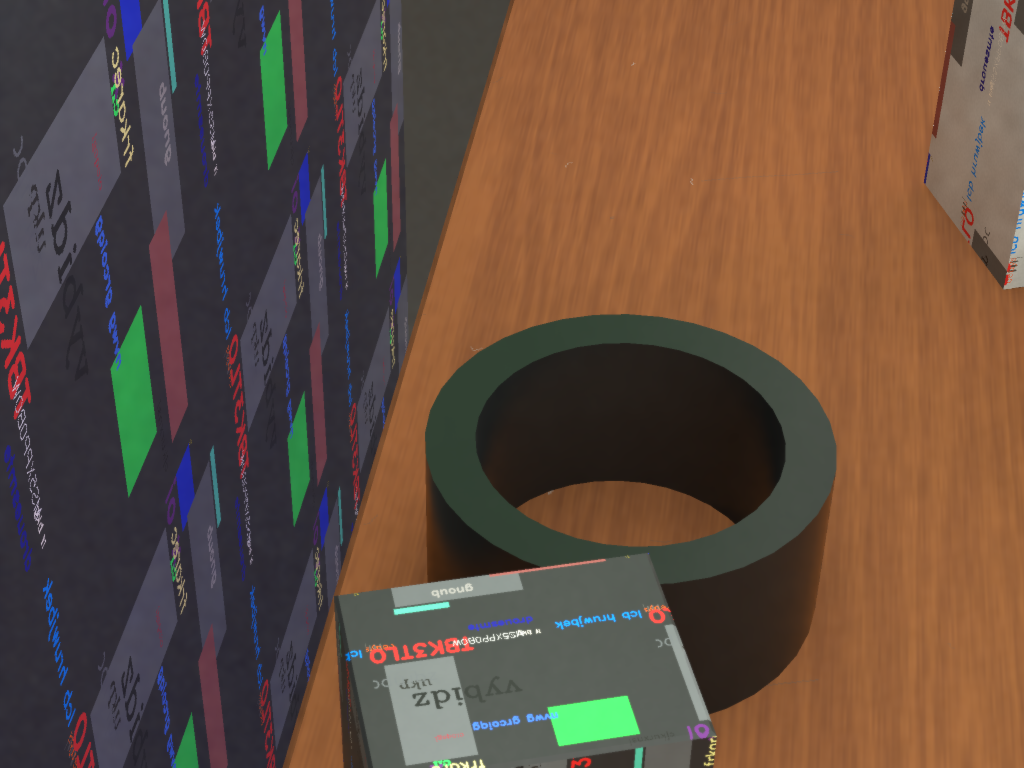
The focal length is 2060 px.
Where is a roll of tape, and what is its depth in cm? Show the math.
Pixel: (651, 432)
Opposite edges: (439, 393), (820, 571)
Size in the image = √((820 − 439)² + (571 − 393)²) = 421 px
Physical size ≈ 10.4 cm
Depth = focal length × physical size ÷ size in the image = 2060 × 10.4 ÷ 421 = 50.9 cm
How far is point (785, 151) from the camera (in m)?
0.694
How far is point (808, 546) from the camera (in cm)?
48.9
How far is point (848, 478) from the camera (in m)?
0.567
